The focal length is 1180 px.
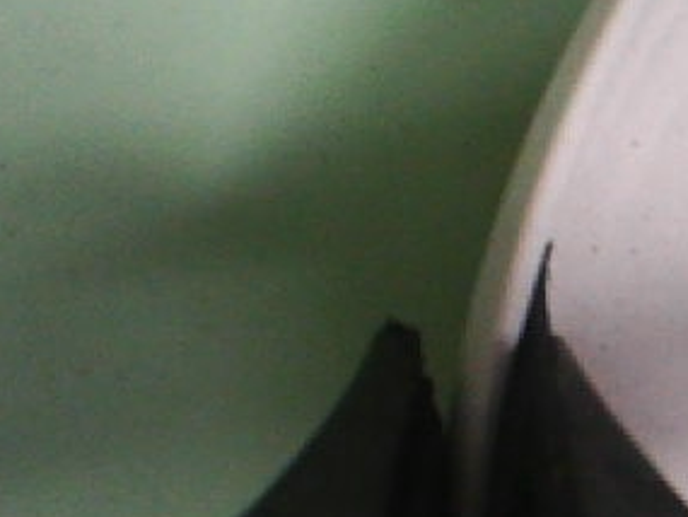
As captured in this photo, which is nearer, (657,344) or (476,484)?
(476,484)

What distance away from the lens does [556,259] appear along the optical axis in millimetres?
145

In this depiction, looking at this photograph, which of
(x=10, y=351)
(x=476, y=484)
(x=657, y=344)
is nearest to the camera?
(x=476, y=484)

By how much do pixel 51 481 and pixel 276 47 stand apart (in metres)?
0.055

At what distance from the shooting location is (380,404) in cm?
10.5

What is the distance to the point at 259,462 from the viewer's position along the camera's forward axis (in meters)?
0.147

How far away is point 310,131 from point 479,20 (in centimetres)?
2.9

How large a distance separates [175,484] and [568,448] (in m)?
0.062

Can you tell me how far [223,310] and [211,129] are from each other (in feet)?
0.070

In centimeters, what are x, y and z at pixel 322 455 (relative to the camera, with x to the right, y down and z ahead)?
(-0.2, 1.5, 9.6)

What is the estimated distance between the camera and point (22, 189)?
134 millimetres

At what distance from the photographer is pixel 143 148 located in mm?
139

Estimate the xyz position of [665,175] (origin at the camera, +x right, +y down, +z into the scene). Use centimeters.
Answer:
(4.2, -1.1, 15.2)

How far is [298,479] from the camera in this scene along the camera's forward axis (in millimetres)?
92

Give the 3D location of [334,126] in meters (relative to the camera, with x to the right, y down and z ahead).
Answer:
(-0.001, -0.016, 0.148)

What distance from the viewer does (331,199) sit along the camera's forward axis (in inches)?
5.86

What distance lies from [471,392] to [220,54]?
52 mm

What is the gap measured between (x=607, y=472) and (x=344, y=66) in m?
0.074

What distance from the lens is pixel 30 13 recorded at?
133 millimetres

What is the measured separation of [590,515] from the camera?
0.084 m

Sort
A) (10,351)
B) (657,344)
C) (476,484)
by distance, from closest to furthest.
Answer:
1. (476,484)
2. (10,351)
3. (657,344)

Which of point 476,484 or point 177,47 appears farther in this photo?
point 177,47
